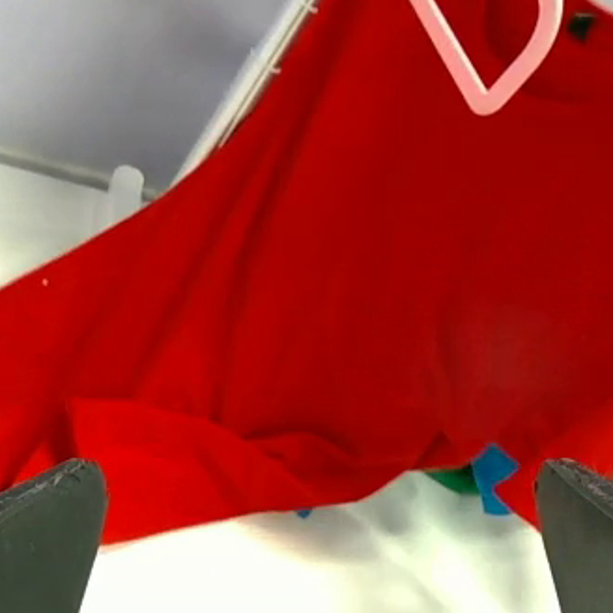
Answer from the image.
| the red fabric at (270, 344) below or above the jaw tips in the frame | above |
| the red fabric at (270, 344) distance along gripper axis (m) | 0.298 |
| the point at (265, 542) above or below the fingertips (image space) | below |
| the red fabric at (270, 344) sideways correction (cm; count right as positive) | -5.2 |
